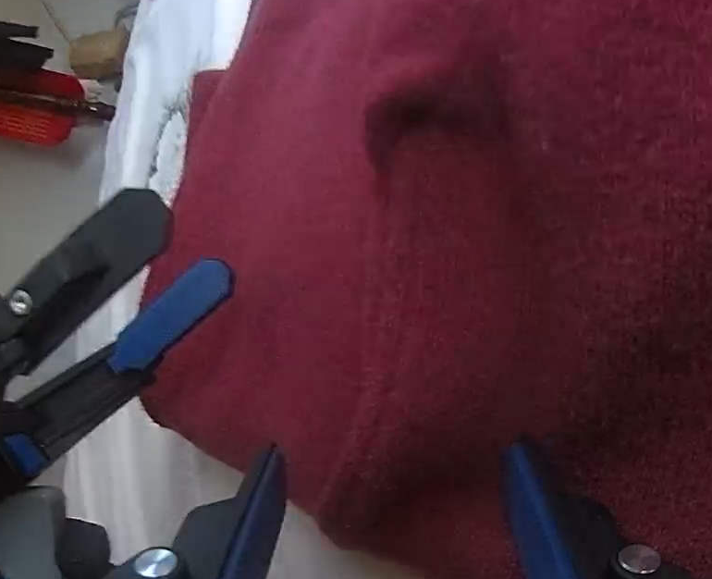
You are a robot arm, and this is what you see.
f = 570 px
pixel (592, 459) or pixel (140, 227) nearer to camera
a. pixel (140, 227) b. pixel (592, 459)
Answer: b
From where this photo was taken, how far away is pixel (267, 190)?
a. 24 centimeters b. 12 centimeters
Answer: a
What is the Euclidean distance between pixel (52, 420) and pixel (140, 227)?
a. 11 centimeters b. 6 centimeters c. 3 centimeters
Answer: a
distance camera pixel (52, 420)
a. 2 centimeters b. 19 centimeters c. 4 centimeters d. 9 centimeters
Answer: b
